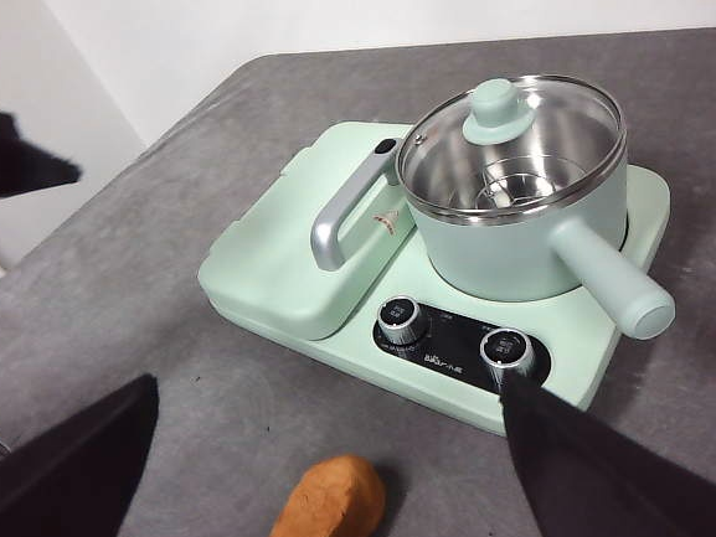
Q1. How far into the scene is the lid @ 510,151, counting from the camera?
Options: 68 centimetres | 205 centimetres | 39 centimetres | 118 centimetres
A1. 39 centimetres

Q2. Verify: width of the lid @ 510,151 > 4 centimetres?
Options: Yes | No
A2. Yes

